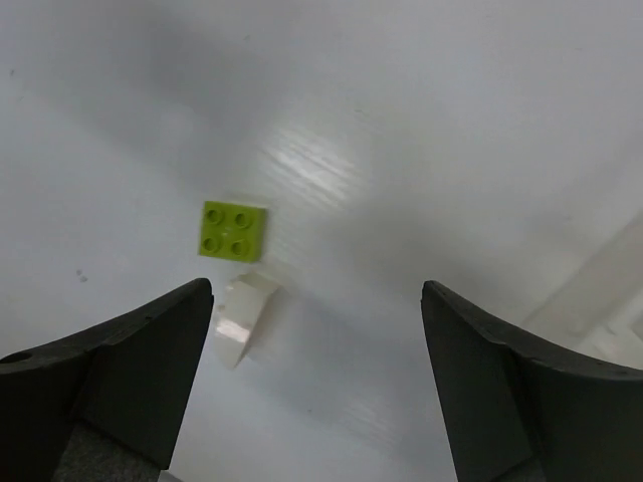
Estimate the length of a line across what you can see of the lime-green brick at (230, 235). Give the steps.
Actual span ≈ 3.1 cm
Endpoints: (228, 258), (235, 204)
Span in the image = √((235 - 228)² + (258 - 204)²) = 54 px
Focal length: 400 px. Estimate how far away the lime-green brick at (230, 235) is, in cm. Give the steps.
Depth = focal length × actual span / span in the image = 400 × 3.1 / 54 = 23.0 cm
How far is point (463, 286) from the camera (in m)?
0.234
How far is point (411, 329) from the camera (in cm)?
23.7
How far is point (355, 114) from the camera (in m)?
0.231
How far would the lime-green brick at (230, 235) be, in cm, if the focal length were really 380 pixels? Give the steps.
Depth = focal length × actual span / span in the image = 380 × 3.1 / 54 = 21.8 cm
